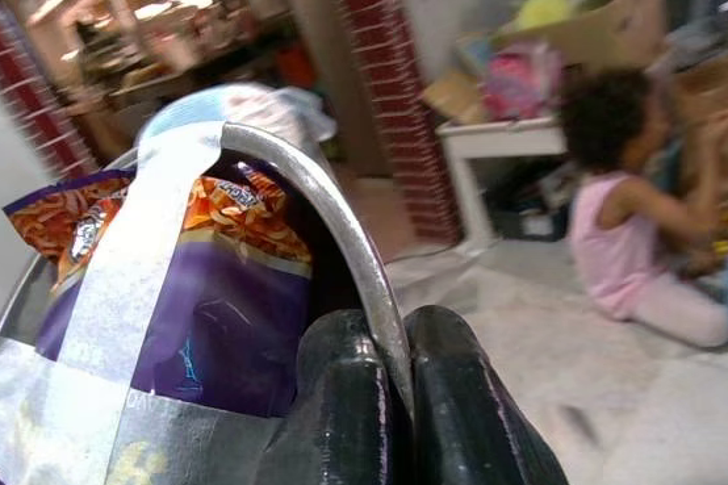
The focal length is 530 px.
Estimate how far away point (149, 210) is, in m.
0.13
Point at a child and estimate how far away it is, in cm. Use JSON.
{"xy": [649, 291], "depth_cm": 113.2}
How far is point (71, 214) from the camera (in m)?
0.16
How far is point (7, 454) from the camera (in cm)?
14.7
